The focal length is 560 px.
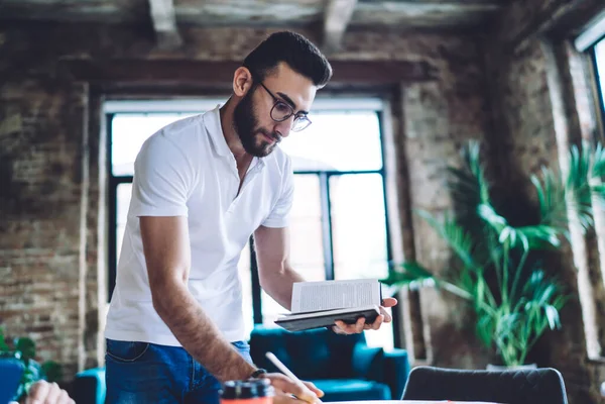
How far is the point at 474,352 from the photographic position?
4.55 m

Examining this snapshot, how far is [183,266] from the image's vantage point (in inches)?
53.0

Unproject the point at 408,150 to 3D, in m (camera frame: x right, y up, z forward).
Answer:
(0.91, 0.43, 4.80)

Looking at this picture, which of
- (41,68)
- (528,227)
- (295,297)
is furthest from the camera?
(41,68)

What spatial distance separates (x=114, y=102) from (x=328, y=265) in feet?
7.51

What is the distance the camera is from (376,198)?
5020mm

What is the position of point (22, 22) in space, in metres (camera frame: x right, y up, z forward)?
(-2.30, 1.47, 4.62)

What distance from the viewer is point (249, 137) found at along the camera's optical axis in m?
1.62

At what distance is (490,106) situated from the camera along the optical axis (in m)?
5.02

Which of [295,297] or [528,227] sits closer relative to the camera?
[295,297]

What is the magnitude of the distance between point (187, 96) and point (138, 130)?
51 centimetres

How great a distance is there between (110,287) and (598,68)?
4133 millimetres

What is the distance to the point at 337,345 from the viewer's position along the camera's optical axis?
421 cm

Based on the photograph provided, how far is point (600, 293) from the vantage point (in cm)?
396

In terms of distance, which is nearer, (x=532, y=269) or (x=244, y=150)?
(x=244, y=150)

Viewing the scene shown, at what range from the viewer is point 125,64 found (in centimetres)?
462

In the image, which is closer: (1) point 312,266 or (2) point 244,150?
(2) point 244,150

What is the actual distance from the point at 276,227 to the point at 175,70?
3.23 m

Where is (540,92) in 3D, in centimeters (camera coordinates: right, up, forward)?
(184, 84, 435)

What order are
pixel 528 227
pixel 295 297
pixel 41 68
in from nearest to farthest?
pixel 295 297 < pixel 528 227 < pixel 41 68

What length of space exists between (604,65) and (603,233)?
4.03 ft

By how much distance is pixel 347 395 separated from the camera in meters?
3.49

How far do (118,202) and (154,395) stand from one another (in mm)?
3595
